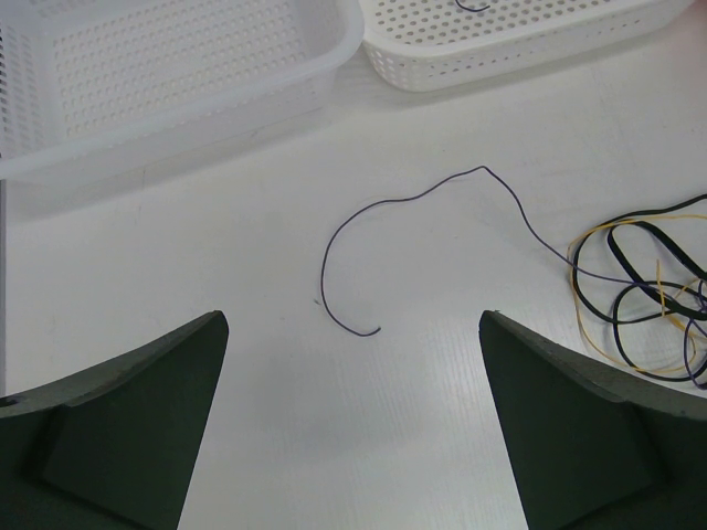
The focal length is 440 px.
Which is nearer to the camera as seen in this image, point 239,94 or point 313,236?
point 239,94

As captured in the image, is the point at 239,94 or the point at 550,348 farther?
the point at 239,94

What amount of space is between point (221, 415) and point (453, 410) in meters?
0.194

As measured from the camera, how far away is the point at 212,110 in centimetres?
32.2

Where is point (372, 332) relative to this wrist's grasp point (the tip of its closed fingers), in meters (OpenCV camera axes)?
(0.016, 0.034, 0.219)

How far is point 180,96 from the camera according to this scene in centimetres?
43.2

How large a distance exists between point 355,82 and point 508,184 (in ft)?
0.588

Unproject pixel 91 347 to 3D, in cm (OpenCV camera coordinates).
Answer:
(-24.0, 6.8, 38.8)

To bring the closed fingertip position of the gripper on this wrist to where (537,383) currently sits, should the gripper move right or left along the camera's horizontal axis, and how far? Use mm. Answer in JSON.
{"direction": "right", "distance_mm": 45}

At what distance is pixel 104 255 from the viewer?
40.7 cm

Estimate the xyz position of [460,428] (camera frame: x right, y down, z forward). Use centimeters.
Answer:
(8.4, 12.6, 34.7)

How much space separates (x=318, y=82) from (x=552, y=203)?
0.745 feet

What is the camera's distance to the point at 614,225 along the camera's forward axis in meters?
0.373

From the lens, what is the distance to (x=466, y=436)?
0.345m

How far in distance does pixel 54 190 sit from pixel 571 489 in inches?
19.63

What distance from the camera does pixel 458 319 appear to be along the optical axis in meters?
0.366

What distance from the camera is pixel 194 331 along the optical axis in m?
0.123

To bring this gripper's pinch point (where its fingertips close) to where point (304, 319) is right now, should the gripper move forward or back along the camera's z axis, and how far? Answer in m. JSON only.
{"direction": "forward", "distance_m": 0.227}

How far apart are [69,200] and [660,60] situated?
1.917 ft

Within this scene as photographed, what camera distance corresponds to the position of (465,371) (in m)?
0.356

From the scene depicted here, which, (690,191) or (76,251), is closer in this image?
(690,191)

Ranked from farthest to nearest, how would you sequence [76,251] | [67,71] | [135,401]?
1. [67,71]
2. [76,251]
3. [135,401]

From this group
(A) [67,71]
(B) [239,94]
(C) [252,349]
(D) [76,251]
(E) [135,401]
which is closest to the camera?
(E) [135,401]

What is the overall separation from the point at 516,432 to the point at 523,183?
12.44 inches

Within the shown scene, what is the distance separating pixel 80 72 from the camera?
45.0 cm

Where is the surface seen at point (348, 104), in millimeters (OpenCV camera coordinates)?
(-7, -163, 419)

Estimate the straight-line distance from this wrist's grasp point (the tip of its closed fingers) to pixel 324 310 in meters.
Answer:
0.229
